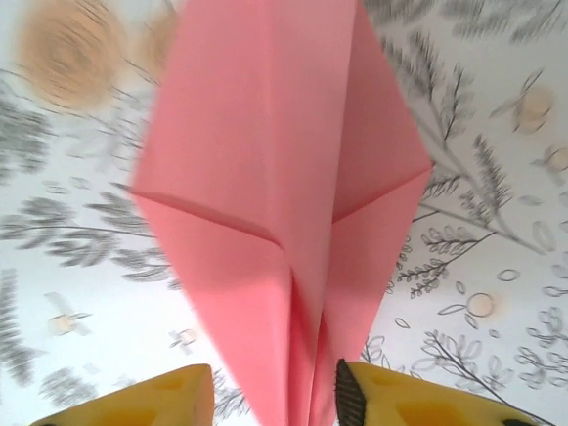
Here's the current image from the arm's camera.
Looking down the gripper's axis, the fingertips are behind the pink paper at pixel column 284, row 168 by 4.1 centimeters.
